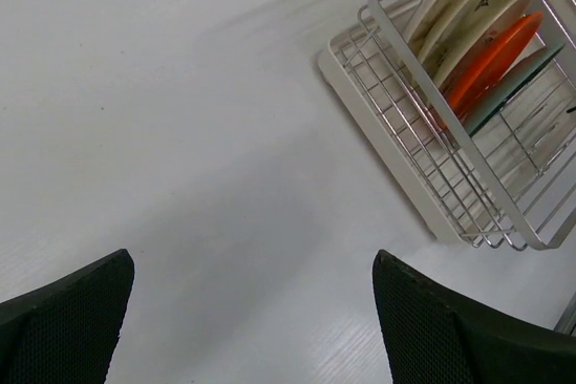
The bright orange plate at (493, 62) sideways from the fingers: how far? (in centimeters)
Right: 23.5 centimeters
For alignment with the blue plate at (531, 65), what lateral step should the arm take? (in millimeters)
Right: 268 millimeters
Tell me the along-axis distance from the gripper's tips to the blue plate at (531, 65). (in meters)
0.291 meters
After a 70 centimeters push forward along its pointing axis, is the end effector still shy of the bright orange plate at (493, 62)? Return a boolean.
False
